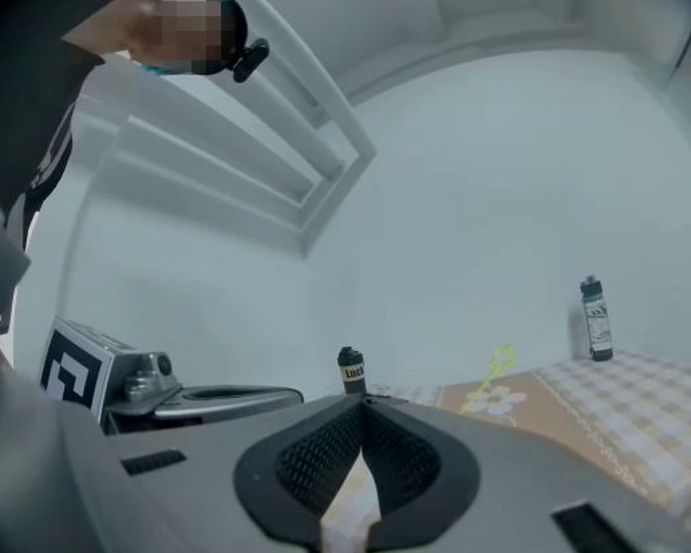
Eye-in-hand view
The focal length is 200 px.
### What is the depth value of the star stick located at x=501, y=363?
21.6 inches

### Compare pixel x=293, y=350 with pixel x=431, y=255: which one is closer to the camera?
pixel x=431, y=255

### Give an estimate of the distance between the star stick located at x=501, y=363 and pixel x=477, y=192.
26.3 inches

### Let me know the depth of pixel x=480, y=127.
28.4 inches

